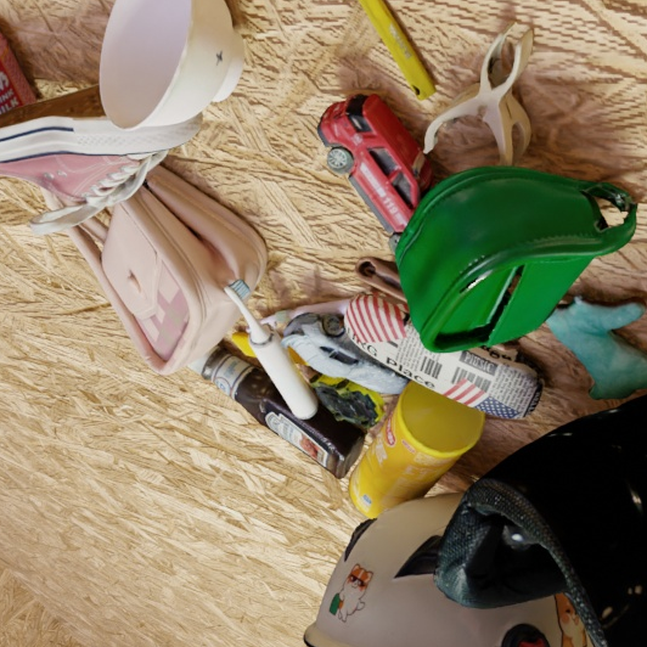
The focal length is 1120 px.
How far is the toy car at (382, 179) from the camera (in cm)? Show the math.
Endpoints: (329, 106), (415, 210)
Actual size ≈ 8.7 cm
Size in the image = √((415 − 329)² + (210 − 106)²) = 135 px
Depth = focal length × actual size ÷ size in the image = 1120 × 8.7 ÷ 135 = 72.2 cm
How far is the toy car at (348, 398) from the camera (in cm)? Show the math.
Endpoints: (310, 382), (385, 412)
Actual size ≈ 7.3 cm
Size in the image = √((385 − 310)² + (412 − 382)²) = 81 px
Depth = focal length × actual size ÷ size in the image = 1120 × 7.3 ÷ 81 = 100.9 cm
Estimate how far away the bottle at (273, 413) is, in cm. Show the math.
Endpoints: (209, 355), (356, 459)
Actual size ≈ 18.0 cm
Size in the image = √((356 − 209)² + (459 − 355)²) = 180 px
Depth = focal length × actual size ÷ size in the image = 1120 × 18.0 ÷ 180 = 112.0 cm
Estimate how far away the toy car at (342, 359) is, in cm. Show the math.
Endpoints: (293, 312), (392, 395)
Actual size ≈ 10.9 cm
Size in the image = √((392 − 293)² + (395 − 312)²) = 129 px
Depth = focal length × actual size ÷ size in the image = 1120 × 10.9 ÷ 129 = 94.6 cm
